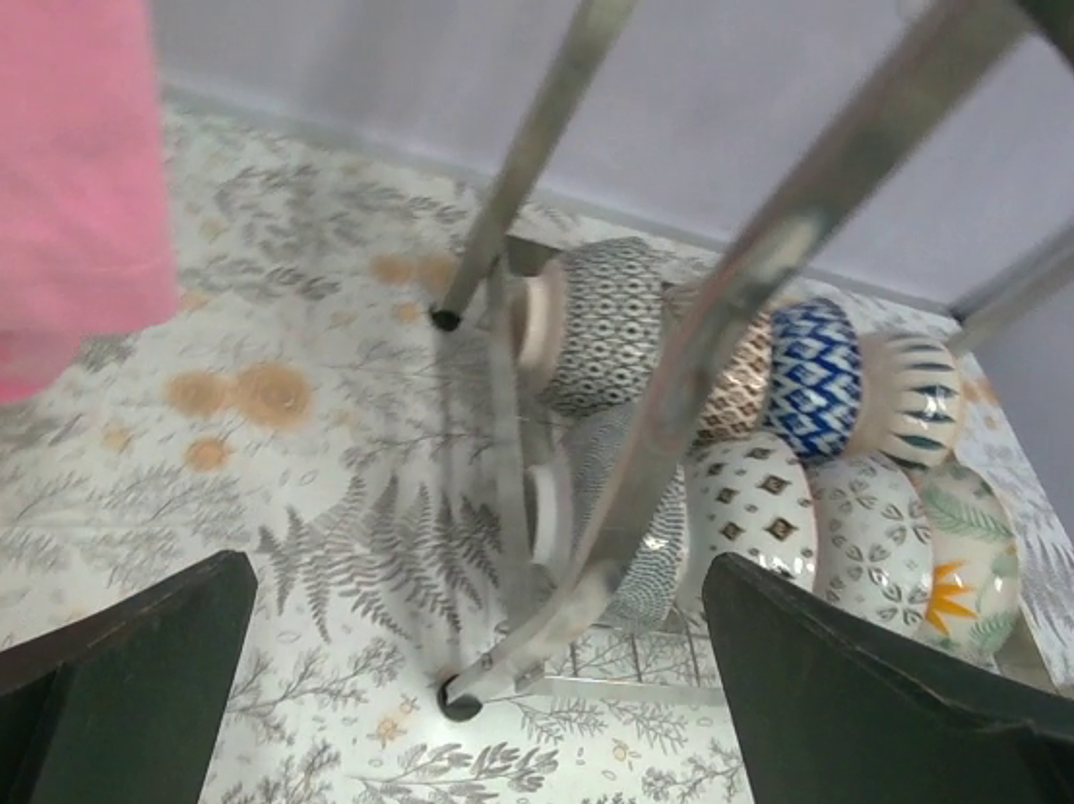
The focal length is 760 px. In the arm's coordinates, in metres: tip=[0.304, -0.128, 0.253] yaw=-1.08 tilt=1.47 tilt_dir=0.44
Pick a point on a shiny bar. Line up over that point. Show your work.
Shiny bar: pixel (962, 37)
Spot straight below the gripper: (265, 791)
Offset right in the picture: about 0.072 m
Offset up in the picture: about 0.099 m
Picture right, in the arm's axes = (cos(yaw), sin(yaw)) = (cos(-1.08), sin(-1.08)) = (0.471, -0.882)
Picture up, in the arm's axes = (-sin(yaw), cos(yaw)) = (0.882, 0.471)
Move = offset right * picture right + offset up * picture up = 0.072 * (0.471, -0.882) + 0.099 * (0.882, 0.471) = (0.121, -0.017) m
New position = tip + move = (0.304, -0.128) + (0.121, -0.017) = (0.425, -0.145) m
Length of the move = sqrt(0.121^2 + (-0.017)^2) = 0.122 m
Lined up to begin with (within 0.02 m)? 0.122 >= 0.02, so no
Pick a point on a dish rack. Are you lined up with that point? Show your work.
Dish rack: pixel (553, 649)
Spot straight below the gripper: (265, 791)
Offset right in the picture: about 0.090 m
Offset up in the picture: about 0.044 m
Picture right, in the arm's axes = (cos(yaw), sin(yaw)) = (cos(-1.08), sin(-1.08)) = (0.471, -0.882)
Picture up, in the arm's axes = (-sin(yaw), cos(yaw)) = (0.882, 0.471)
Move = offset right * picture right + offset up * picture up = 0.090 * (0.471, -0.882) + 0.044 * (0.882, 0.471) = (0.081, -0.059) m
New position = tip + move = (0.304, -0.128) + (0.081, -0.059) = (0.385, -0.187) m
Length of the move = sqrt(0.081^2 + (-0.059)^2) = 0.100 m
Lined up (within 0.02 m)? 0.100 >= 0.02, so no
